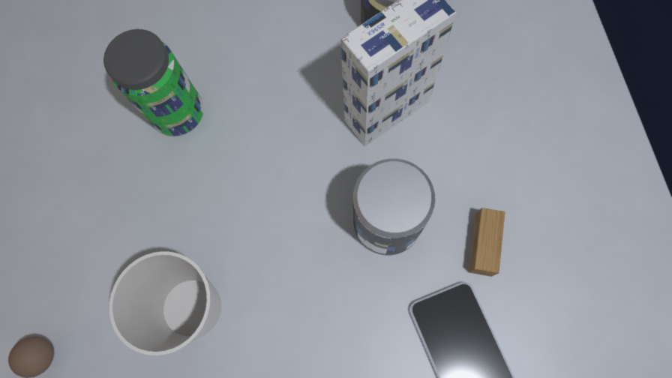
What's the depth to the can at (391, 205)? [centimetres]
47.5 cm.
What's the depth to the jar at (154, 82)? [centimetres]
50.3 cm.
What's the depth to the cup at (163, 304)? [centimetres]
56.1 cm.
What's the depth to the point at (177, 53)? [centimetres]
64.8 cm.
